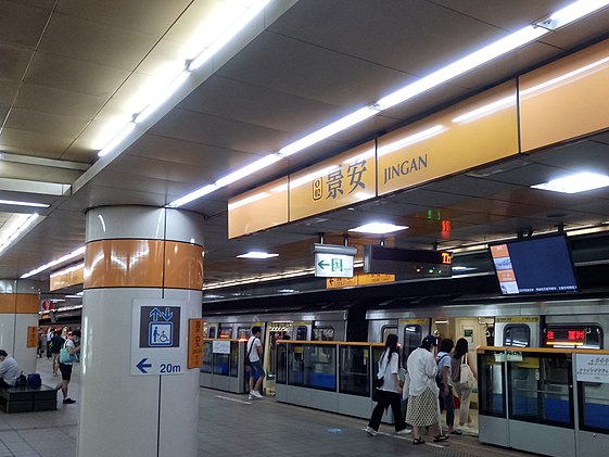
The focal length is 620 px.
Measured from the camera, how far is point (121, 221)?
739 centimetres

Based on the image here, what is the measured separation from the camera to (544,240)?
848 cm

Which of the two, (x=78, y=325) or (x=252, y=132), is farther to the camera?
(x=78, y=325)

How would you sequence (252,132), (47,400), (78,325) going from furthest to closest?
(78,325)
(47,400)
(252,132)

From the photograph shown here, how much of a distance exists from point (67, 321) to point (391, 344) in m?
47.2

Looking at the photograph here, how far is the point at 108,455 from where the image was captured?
22.1 ft

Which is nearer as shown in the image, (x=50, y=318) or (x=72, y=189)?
(x=72, y=189)

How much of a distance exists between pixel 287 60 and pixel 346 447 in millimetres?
7037

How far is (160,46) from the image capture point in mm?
4291

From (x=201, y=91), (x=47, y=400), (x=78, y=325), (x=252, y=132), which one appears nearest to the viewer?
(x=201, y=91)

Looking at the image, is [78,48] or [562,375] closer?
[78,48]

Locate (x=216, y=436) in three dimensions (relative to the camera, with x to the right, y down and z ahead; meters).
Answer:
(-1.46, 3.46, 10.19)

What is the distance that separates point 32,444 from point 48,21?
7.75 m

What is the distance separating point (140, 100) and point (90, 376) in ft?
11.1

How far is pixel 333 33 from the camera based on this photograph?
11.2 ft

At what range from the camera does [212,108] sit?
4515 millimetres

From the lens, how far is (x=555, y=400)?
27.7 feet

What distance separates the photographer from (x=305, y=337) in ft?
61.4

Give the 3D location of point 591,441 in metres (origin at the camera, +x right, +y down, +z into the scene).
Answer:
(3.74, 2.78, 7.82)

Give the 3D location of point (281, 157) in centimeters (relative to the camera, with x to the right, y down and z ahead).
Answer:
(-21, -65, 586)

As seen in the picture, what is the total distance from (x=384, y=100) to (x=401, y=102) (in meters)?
0.13

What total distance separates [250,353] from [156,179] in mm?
10337

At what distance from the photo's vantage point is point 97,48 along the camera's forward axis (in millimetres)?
4328
